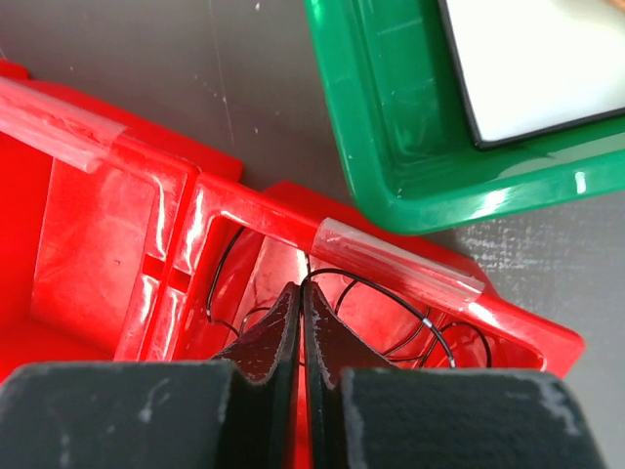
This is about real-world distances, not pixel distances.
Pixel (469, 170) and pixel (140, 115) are 6.2 inches apart.
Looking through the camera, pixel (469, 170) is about 5.1 inches away.
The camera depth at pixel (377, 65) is 6.4 inches.
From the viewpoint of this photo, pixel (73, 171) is 7.8 inches away.
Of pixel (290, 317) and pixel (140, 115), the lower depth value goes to pixel (290, 317).
